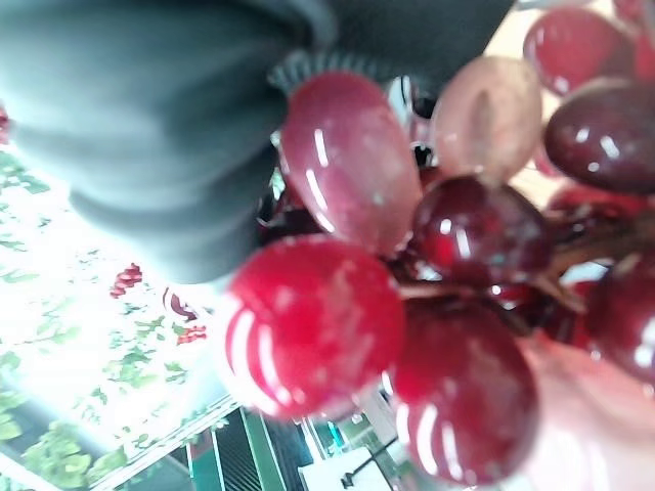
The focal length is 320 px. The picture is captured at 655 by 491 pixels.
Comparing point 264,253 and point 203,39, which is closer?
point 203,39

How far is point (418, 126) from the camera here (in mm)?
128

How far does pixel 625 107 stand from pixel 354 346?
0.239ft

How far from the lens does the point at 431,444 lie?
66 mm

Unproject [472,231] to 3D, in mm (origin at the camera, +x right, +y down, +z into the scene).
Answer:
(34, -6, 70)

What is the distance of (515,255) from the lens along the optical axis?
2.72 inches

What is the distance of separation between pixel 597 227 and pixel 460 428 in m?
0.059

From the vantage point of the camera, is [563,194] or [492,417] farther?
[563,194]

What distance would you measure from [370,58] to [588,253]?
0.068 metres

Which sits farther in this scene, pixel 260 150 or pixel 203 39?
pixel 260 150

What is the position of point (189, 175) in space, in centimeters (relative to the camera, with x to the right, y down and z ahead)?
(-2.3, -1.6, 6.0)

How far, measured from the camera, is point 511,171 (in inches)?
3.17

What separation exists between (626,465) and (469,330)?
33 millimetres

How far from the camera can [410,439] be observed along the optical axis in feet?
0.228

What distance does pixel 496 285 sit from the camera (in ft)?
0.247

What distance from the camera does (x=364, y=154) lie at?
77 millimetres

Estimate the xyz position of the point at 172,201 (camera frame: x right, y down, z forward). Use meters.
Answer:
(-0.028, -0.012, 0.065)

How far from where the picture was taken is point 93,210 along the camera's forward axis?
0.066m

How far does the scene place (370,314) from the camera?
6.9 cm
